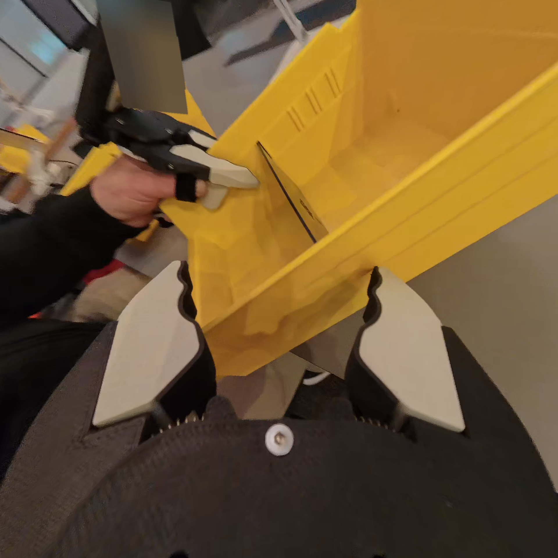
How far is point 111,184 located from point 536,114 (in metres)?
0.328

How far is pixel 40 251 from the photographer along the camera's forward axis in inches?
12.05

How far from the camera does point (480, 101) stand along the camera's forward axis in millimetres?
157

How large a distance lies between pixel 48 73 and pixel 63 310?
410.5cm

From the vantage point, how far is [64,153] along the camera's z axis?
1.225 meters

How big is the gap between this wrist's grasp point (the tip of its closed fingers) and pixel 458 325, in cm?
15.1

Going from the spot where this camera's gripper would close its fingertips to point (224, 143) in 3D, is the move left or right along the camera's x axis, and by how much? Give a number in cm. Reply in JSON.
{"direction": "left", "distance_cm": 5.8}

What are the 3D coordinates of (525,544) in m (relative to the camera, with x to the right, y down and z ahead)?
(0.042, 0.046, 0.040)

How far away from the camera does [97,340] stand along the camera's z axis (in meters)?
0.075

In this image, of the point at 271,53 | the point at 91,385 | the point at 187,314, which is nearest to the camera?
the point at 91,385

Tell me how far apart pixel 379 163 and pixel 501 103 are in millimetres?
93

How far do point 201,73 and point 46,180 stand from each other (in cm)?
102.4

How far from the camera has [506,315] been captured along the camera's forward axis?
17.1 centimetres

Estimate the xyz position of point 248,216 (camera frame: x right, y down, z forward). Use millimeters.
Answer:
(-38, -79, 297)

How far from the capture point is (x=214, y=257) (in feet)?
0.947

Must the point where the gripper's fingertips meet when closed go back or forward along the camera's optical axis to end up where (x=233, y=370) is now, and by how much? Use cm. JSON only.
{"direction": "forward", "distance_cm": 3.5}

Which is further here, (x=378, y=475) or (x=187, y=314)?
(x=187, y=314)

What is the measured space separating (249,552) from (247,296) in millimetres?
96

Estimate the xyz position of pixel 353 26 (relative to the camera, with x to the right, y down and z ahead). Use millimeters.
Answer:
(66, -222, 206)

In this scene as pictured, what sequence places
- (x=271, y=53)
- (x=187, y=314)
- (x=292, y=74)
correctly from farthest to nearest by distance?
(x=271, y=53) > (x=292, y=74) > (x=187, y=314)

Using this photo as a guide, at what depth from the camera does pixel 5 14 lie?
10.102 ft

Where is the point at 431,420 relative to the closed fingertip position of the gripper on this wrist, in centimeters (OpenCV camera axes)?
(3.7, 4.5, -8.6)

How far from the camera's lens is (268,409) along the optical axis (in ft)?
1.002

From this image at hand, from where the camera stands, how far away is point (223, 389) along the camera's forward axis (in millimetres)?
295

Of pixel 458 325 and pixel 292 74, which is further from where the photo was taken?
pixel 292 74

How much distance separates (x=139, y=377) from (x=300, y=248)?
19.7 centimetres
